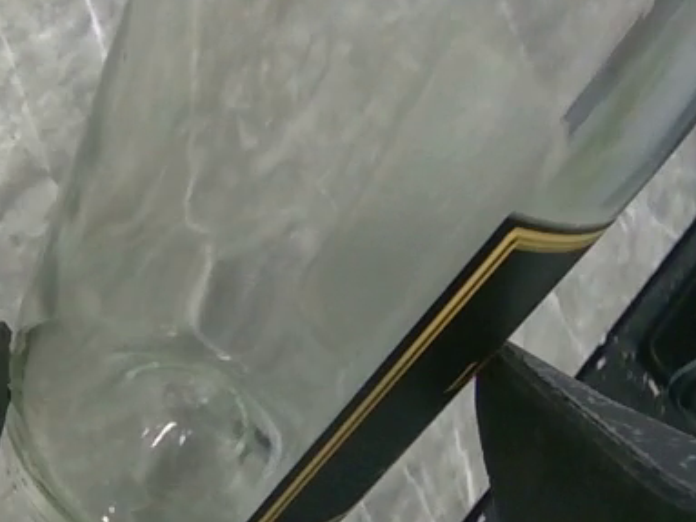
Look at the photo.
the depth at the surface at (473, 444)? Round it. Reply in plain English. The range from the camera to the surface at (473, 444) is 13 in.
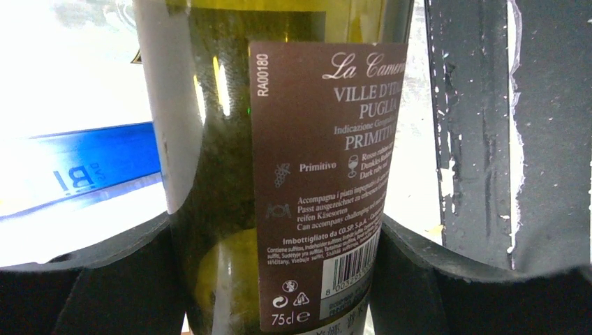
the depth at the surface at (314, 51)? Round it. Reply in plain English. The range from the camera to the surface at (314, 51) is 2 in.
